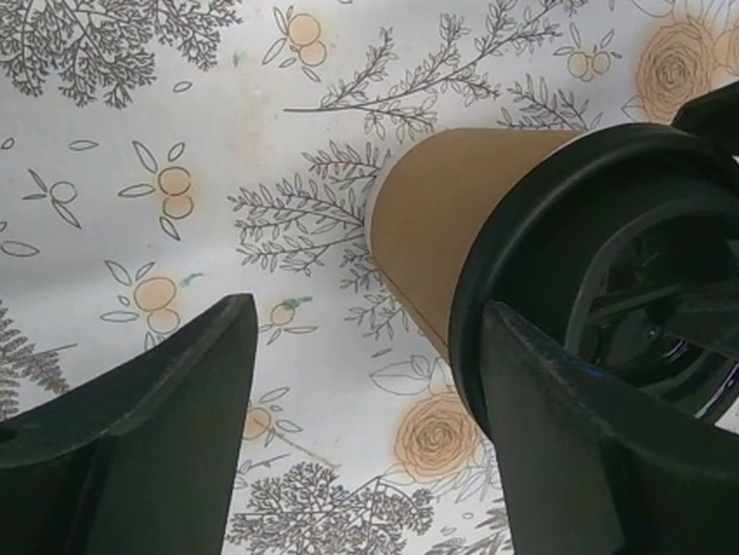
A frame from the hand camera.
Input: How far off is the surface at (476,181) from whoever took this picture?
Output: 6.7 in
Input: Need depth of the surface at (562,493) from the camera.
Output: 3.5 in
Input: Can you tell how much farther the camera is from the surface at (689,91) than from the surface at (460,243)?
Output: 4.3 in
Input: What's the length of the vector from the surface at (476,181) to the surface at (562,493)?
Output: 3.8 in
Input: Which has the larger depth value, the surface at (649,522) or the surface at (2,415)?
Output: the surface at (2,415)
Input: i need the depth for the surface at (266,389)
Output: 9.5 in
